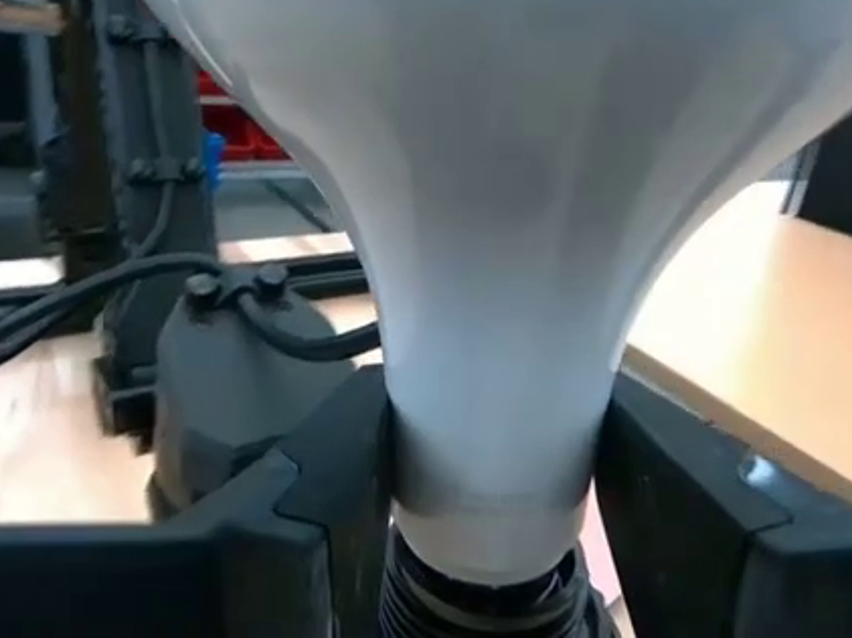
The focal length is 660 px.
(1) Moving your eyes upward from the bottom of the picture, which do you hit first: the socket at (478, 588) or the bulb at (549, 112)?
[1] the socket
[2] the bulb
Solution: [1] the socket
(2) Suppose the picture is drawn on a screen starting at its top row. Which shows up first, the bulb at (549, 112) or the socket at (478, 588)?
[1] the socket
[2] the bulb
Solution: [2] the bulb
